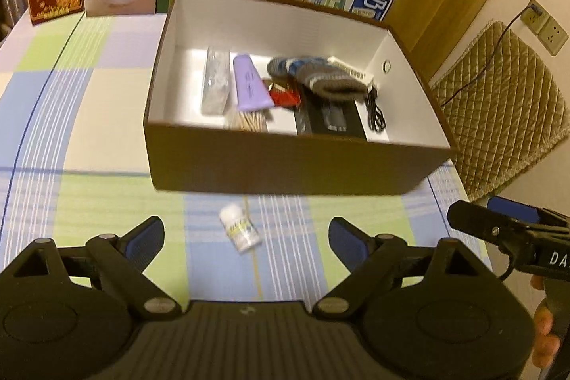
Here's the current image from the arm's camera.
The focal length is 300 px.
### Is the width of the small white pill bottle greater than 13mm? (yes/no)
Yes.

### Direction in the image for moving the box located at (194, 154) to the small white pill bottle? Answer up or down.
Down.

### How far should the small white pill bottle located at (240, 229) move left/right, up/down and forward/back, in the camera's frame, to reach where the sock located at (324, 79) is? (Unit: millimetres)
Right by 102mm, then up by 166mm, then forward by 63mm.

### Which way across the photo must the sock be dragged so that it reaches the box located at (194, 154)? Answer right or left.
Left.

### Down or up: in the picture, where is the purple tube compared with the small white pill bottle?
Up.

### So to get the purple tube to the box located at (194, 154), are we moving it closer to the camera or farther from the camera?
Closer.

